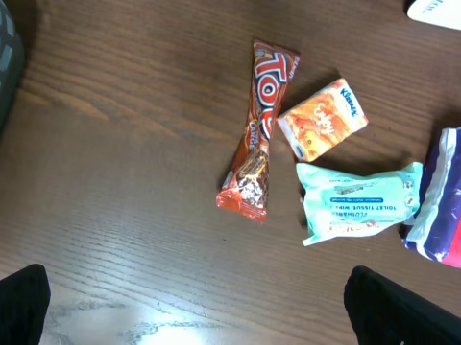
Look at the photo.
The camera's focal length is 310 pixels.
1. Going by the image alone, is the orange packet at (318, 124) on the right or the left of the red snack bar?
Right
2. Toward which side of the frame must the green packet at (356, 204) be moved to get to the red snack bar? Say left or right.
Left
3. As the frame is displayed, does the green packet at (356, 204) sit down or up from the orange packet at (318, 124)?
Down
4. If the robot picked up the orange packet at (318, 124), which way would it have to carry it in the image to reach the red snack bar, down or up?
Down
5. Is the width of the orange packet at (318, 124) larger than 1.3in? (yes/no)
Yes
